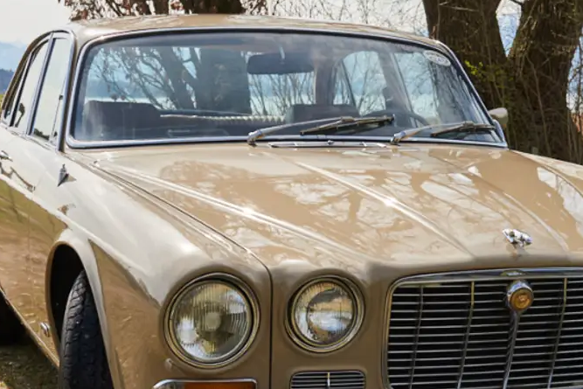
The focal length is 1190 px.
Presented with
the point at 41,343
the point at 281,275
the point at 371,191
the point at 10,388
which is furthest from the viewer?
the point at 10,388

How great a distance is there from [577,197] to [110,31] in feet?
6.75

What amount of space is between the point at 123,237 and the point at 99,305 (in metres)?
0.23

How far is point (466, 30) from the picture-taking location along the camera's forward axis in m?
13.5

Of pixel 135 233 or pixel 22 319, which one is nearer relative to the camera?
pixel 135 233

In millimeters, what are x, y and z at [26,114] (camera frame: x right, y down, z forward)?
(-1201, -364, 5502)

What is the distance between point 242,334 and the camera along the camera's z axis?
3135mm

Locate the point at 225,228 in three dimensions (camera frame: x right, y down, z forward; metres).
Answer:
(-0.18, 0.10, 3.35)

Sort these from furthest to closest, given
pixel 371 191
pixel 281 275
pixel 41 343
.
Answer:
1. pixel 41 343
2. pixel 371 191
3. pixel 281 275

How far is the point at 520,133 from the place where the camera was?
13702 millimetres

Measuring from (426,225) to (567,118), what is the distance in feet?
34.8

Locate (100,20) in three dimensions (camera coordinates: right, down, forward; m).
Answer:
(-0.85, -0.77, 5.38)

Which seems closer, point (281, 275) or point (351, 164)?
point (281, 275)

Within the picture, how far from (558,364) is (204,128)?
174cm

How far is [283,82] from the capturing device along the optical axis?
4.81m

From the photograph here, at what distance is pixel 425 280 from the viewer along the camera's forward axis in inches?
128

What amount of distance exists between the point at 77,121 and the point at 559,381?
2136 mm

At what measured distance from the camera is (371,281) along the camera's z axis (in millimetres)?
3177

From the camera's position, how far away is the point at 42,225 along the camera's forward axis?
4397 mm

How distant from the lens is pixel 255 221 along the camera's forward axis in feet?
11.2

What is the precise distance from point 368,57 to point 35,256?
1613 millimetres

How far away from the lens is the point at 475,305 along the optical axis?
3.32m
